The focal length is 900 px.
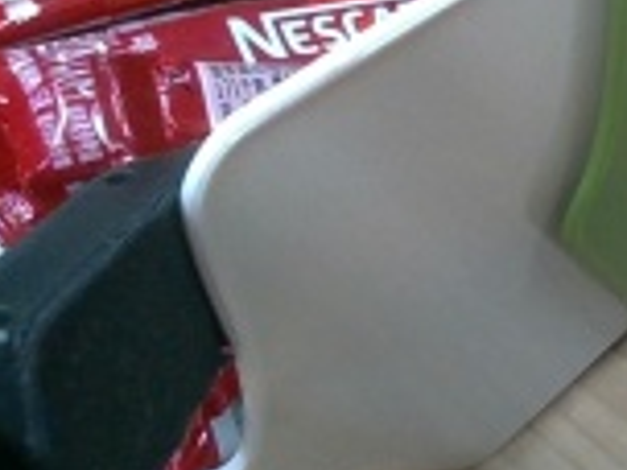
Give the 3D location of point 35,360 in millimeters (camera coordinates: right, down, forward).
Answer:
(-18, 8, 66)

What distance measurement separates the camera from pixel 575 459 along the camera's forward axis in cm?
17.5

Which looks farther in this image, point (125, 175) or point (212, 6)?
point (212, 6)

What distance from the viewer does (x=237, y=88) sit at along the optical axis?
158 millimetres

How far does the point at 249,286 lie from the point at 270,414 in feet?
0.07

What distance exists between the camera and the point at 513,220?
116 millimetres

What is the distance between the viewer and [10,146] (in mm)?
160

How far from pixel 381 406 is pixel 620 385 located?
7.5 centimetres

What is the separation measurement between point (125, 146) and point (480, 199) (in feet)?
0.23

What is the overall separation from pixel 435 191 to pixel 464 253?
1.7 cm

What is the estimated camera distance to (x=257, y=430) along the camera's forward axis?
4.25 inches

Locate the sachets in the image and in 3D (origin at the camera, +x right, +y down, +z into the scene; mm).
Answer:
(162, 55), at (-25, -31, 160)

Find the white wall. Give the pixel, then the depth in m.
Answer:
(410, 220), 0.099 m

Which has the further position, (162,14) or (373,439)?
(162,14)

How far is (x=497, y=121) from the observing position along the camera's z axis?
96 mm

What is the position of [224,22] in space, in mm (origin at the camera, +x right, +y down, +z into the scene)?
(-15, -38, 165)

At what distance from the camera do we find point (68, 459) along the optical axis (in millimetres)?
71

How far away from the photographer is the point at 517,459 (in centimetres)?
17.8

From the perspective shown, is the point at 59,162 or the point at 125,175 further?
the point at 59,162
